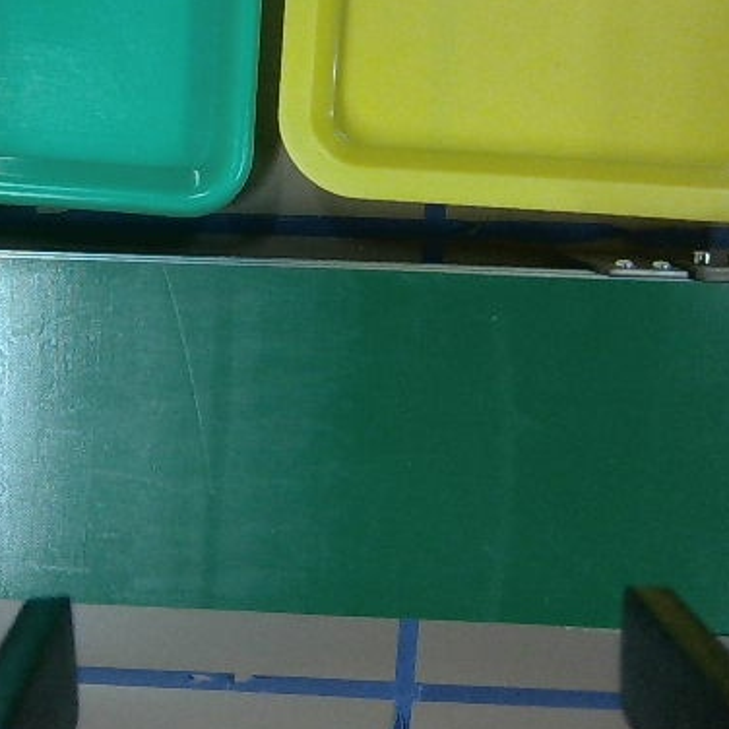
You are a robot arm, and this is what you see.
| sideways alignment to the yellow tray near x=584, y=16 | Right 126 millimeters |
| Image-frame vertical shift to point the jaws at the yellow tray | Up |
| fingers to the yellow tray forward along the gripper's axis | 264 millimeters |
